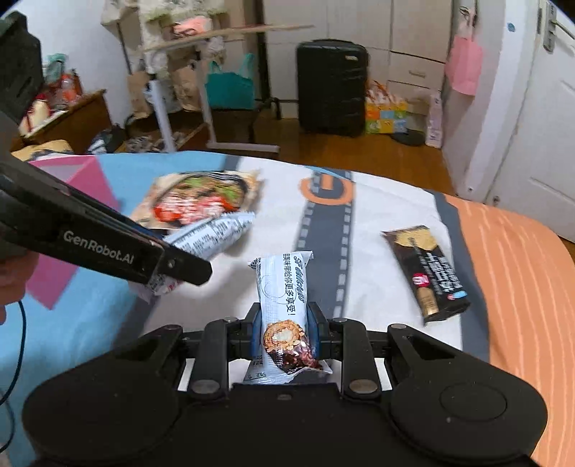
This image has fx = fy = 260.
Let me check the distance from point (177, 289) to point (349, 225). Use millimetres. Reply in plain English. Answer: Measured point to point, point (177, 289) and point (349, 225) are 214mm apart.
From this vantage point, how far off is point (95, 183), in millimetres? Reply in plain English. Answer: Along the camera's viewing axis, point (95, 183) is 312mm out.
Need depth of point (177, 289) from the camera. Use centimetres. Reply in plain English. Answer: The camera is separated from point (177, 289) by 27.1cm.
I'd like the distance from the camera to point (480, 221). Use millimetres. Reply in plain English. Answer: The distance from the camera to point (480, 221) is 309mm.
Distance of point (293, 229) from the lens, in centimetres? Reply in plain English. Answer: From the lens, point (293, 229) is about 32.2cm away.
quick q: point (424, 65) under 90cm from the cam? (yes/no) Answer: No
